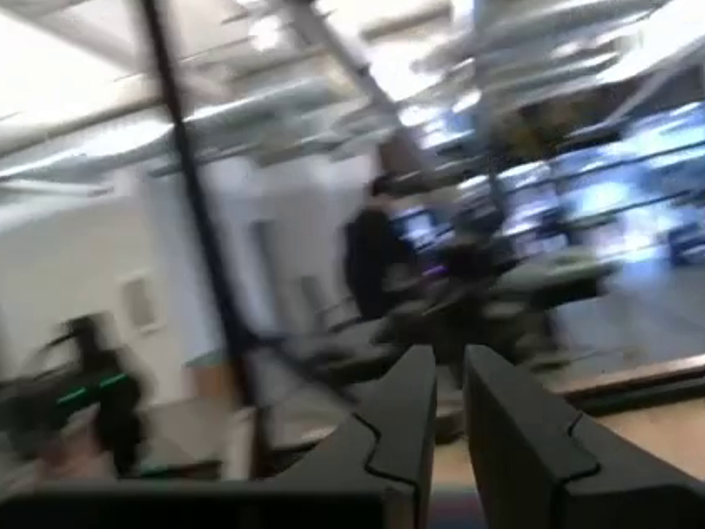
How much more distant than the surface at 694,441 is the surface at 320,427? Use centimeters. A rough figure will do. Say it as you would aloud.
forty-one centimetres
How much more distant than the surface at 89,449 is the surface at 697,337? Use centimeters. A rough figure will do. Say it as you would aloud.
two hundred twenty-one centimetres
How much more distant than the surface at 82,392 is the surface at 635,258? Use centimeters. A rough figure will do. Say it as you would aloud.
three hundred eighty-two centimetres
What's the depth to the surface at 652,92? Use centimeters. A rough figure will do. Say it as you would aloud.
four hundred sixty-seven centimetres
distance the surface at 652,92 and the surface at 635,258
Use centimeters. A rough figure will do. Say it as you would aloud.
one hundred fifty centimetres
